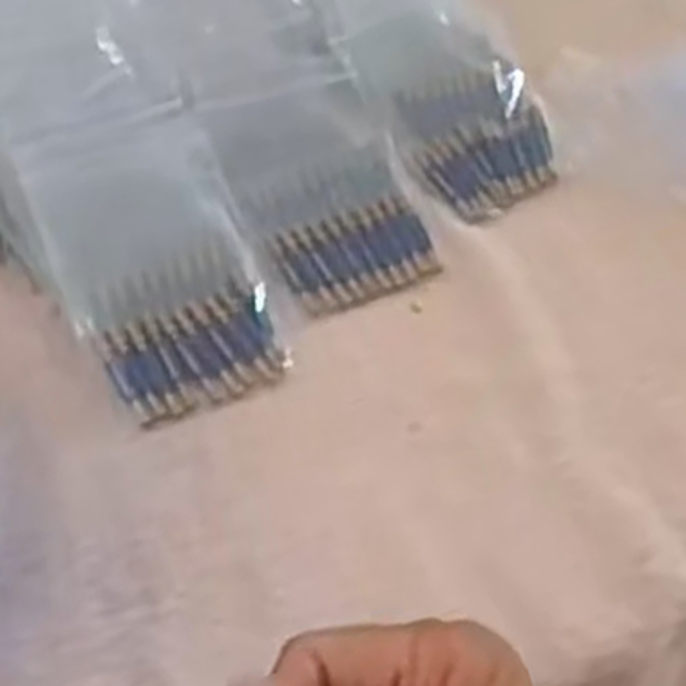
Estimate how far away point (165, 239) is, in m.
0.49
